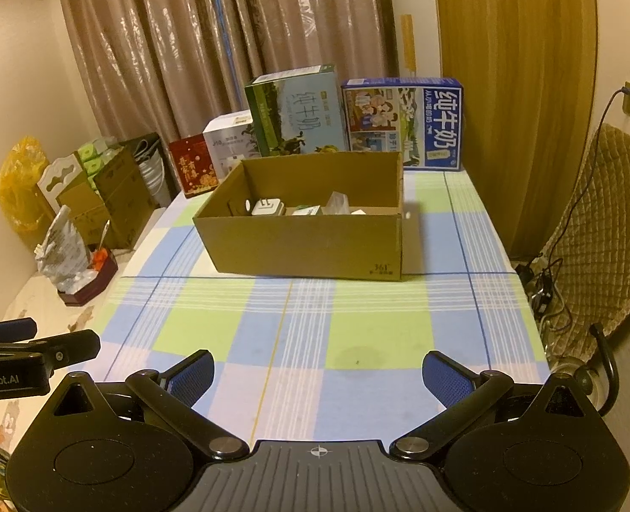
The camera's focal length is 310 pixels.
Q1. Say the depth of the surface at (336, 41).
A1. 130 centimeters or so.

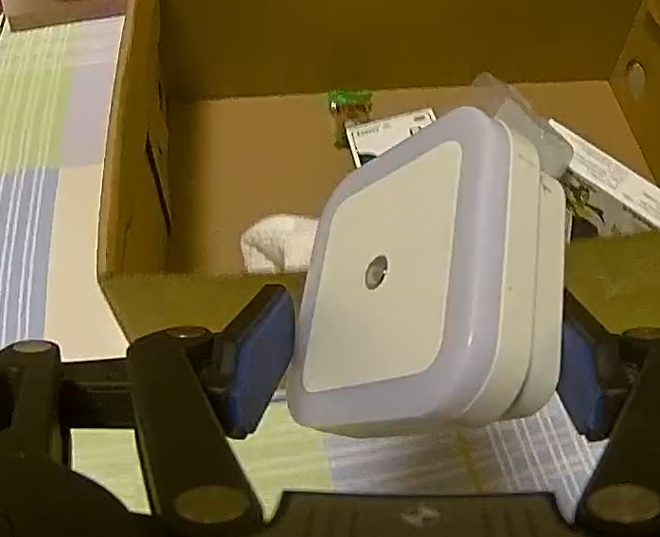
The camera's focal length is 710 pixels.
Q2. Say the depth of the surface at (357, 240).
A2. 15 centimeters or so.

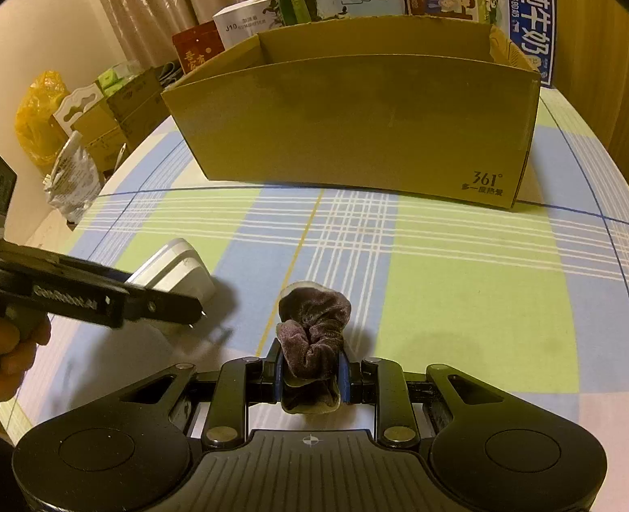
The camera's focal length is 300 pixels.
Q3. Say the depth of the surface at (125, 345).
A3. 22 centimeters or so.

